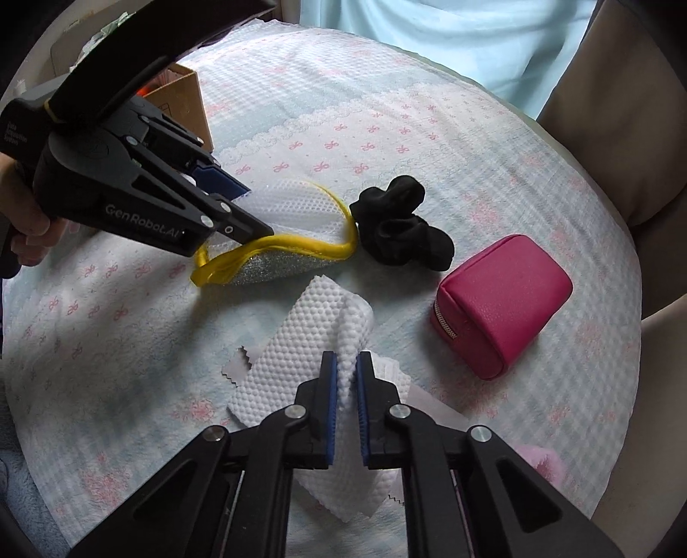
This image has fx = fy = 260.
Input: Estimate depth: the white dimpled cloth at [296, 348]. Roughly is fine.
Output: 14 cm
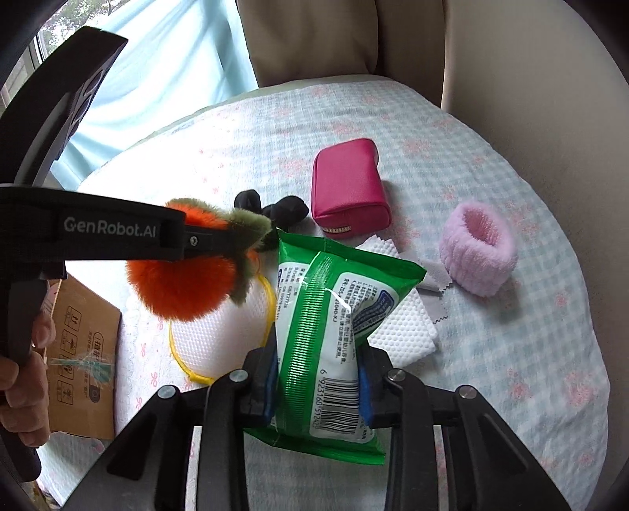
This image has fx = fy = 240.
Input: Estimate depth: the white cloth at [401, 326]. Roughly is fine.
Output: 16 cm
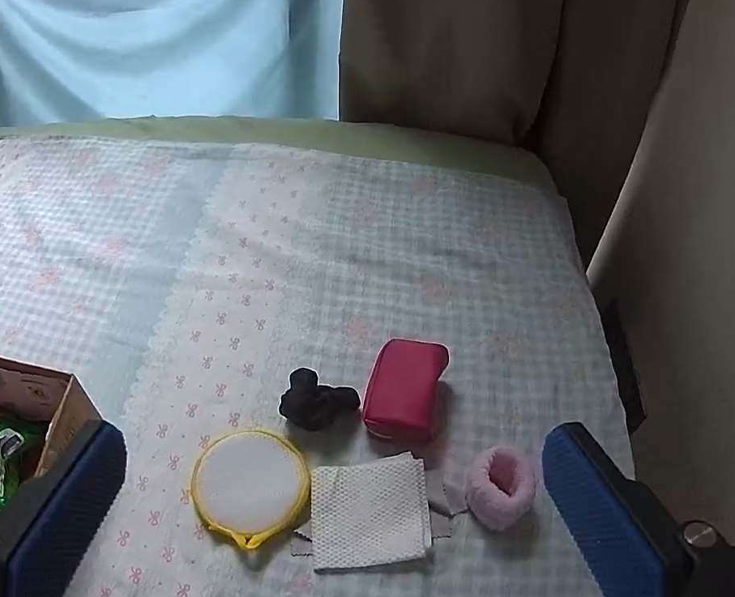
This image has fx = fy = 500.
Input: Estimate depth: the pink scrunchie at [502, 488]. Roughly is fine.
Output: 42 cm
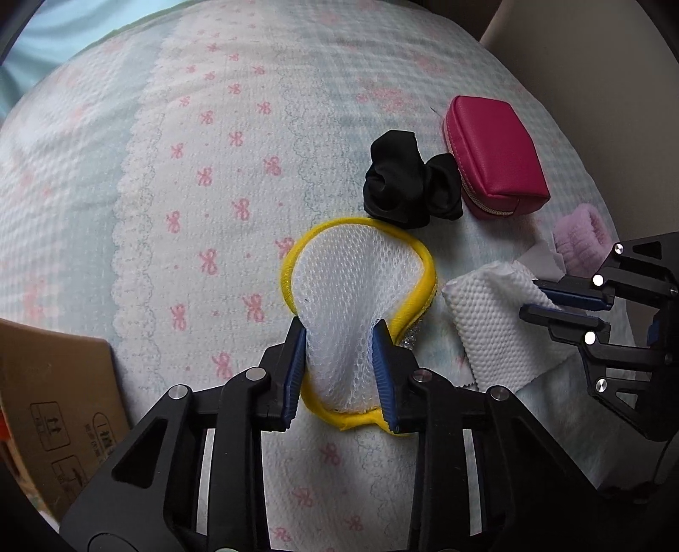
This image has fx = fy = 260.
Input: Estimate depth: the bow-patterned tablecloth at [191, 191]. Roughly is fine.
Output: 15 cm
